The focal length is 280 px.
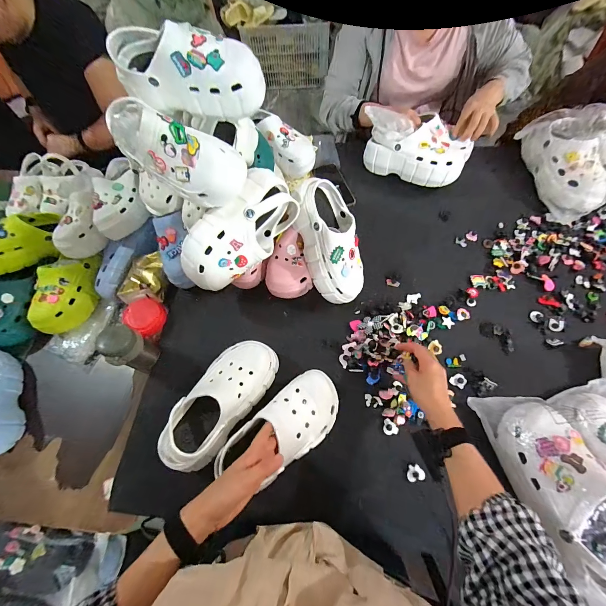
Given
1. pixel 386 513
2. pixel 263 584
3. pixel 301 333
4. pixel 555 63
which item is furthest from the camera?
pixel 555 63

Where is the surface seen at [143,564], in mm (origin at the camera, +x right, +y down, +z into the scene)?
(-175, 287, 311)

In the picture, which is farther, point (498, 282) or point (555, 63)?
point (555, 63)

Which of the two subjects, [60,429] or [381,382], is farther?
[60,429]

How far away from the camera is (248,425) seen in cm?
46.4

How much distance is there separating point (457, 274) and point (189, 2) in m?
2.205

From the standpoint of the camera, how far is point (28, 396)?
0.673 metres

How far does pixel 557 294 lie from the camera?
0.618 metres

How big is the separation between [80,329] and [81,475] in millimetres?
334

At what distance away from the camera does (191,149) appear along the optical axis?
434mm

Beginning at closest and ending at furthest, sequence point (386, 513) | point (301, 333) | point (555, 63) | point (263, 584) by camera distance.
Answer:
point (263, 584) < point (386, 513) < point (301, 333) < point (555, 63)

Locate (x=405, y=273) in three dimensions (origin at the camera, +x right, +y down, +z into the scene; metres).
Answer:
(0.244, -0.070, 0.672)

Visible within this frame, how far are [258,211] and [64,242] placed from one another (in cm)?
51.8

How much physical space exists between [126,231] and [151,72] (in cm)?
37.7

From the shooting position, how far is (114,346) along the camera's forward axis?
1.676ft

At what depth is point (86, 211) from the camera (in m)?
0.687

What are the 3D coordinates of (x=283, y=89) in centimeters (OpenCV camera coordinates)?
(-14.6, -161.5, 214.0)

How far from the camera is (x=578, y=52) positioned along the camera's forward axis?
1.766 metres

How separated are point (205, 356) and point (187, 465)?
0.767ft

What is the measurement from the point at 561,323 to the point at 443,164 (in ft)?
1.453

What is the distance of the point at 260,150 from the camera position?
0.621 m

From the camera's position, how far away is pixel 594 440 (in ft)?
1.418

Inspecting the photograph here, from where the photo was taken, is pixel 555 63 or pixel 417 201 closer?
pixel 417 201
